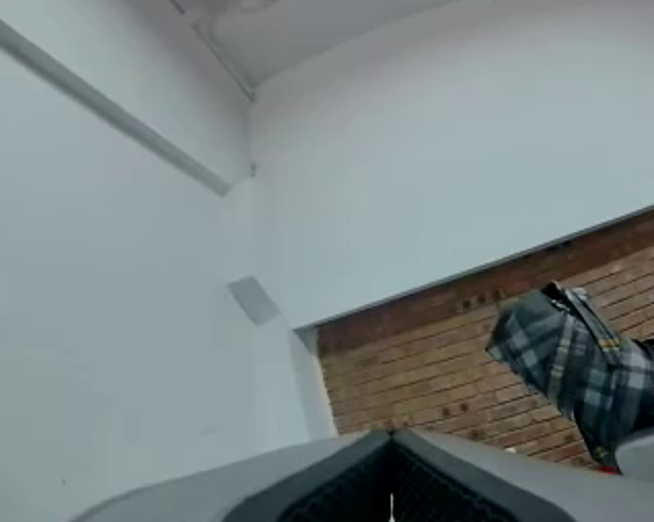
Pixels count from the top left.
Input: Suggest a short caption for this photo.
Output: Upward view of an indoor corner
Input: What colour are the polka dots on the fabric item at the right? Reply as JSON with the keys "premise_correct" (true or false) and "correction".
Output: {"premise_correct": false, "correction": "The fabric item has a plaid pattern, not polka dots."}
Input: Could you check if the point near (585, 370) is closer to the camera than 20 cm?
Output: yes
Input: In this picture, how far from the camera is the spot at pixel (509, 471), in centimetres? Answer in a sentence.
Output: The spot at pixel (509, 471) appears at a camera distance of 6.0 cm.
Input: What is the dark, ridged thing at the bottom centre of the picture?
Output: Part of the gripper
Input: How far into the scene is the spot at pixel (529, 177), counting from the camera, in centimetres? Answer in a sentence.
Output: The spot at pixel (529, 177) lies at roughly 110.0 cm from the camera.
